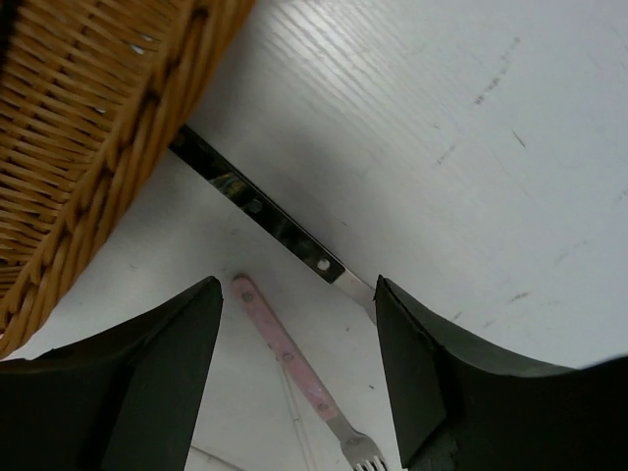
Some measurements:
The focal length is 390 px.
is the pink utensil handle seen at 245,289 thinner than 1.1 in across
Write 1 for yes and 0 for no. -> 1
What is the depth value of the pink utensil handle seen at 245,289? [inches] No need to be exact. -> 8
